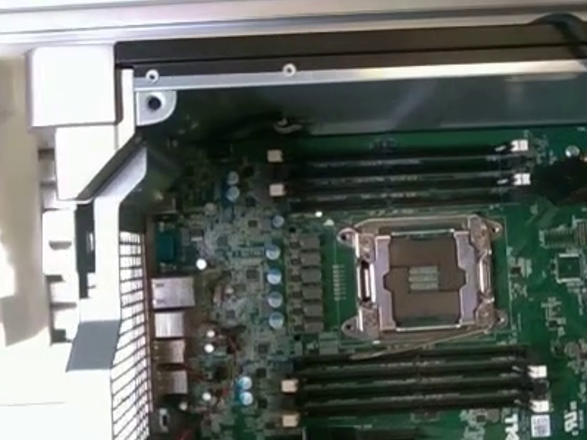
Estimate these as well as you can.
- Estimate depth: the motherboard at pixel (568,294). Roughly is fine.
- 36 centimeters.
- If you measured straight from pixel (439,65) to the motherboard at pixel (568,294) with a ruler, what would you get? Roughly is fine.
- 22 centimeters.
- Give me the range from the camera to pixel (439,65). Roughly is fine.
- 21 centimeters.
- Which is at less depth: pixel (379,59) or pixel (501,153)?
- Pixel (379,59).
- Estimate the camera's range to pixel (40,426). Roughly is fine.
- 37 centimeters.
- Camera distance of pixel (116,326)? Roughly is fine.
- 22 centimeters.
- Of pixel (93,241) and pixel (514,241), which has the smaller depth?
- Pixel (93,241).
